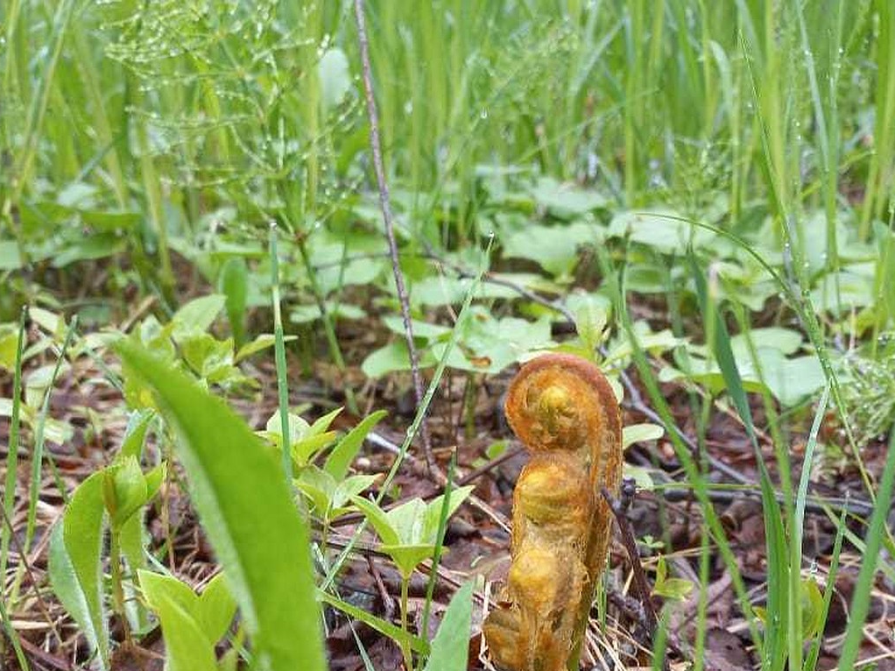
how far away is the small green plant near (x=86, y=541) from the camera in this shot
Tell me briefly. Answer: Estimated at 41.1 cm.
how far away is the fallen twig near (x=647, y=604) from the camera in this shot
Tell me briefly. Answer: Estimated at 38.2 cm.
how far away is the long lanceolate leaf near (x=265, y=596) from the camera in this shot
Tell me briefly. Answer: Estimated at 29.1 cm.
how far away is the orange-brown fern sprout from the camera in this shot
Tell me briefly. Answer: Estimated at 35.6 cm.
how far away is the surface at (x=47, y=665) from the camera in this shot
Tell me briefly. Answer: Estimated at 45.3 cm.
